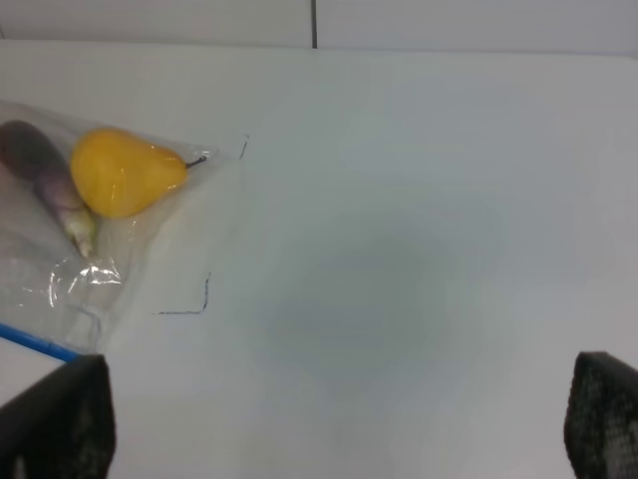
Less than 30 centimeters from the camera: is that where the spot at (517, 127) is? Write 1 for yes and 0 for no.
0

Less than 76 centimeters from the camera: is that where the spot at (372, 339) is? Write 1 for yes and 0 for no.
1

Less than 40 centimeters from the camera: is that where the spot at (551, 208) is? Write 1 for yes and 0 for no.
0

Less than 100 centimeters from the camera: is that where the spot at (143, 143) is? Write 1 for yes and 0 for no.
1

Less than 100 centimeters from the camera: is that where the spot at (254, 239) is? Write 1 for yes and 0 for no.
1

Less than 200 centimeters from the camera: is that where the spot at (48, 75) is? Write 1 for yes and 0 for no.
1

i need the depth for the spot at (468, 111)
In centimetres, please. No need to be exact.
~61 centimeters

